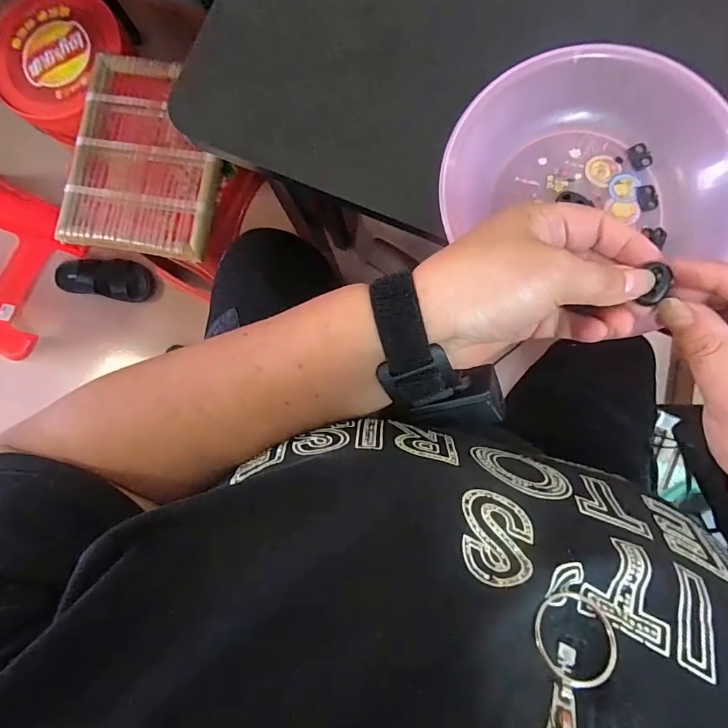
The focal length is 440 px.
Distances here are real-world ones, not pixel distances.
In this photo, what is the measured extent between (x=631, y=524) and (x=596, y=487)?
0.086 feet

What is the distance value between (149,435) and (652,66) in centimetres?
37.6

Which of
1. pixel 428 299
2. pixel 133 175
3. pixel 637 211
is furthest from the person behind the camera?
pixel 133 175

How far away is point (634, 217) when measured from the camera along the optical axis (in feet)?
1.022

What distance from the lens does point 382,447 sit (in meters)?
0.209

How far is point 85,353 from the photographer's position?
116.3 cm

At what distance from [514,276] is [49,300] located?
1.196m

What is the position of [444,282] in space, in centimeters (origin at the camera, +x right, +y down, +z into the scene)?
(3.7, -3.7, 19.9)

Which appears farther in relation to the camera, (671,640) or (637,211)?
(637,211)

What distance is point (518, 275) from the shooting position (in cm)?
19.4

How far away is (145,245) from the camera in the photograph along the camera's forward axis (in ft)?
2.102

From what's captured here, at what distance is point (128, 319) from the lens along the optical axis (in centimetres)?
112.9

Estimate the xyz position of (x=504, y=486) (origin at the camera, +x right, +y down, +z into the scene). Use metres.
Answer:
(0.064, 0.056, 0.198)

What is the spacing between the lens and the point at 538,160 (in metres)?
0.321

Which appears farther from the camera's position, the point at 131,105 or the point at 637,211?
the point at 131,105

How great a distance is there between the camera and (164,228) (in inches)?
25.36

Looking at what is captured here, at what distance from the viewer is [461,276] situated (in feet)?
0.650

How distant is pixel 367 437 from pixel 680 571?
14.2 centimetres

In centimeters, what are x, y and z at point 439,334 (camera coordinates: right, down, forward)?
(3.6, -1.4, 20.5)

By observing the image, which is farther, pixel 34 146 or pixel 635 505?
pixel 34 146

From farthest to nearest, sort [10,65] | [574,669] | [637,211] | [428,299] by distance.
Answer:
[10,65], [637,211], [428,299], [574,669]

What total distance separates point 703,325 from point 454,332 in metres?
0.119

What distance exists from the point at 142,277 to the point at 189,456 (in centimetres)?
100.3
